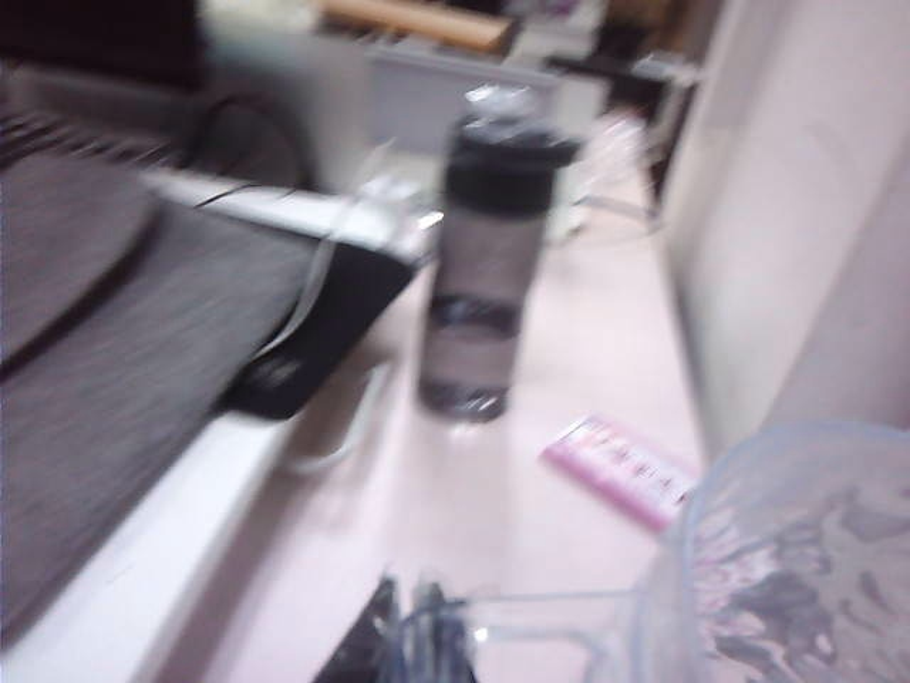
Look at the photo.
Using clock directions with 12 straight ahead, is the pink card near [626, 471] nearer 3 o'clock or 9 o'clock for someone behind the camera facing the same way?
3 o'clock
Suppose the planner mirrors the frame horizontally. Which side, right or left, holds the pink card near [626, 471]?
left
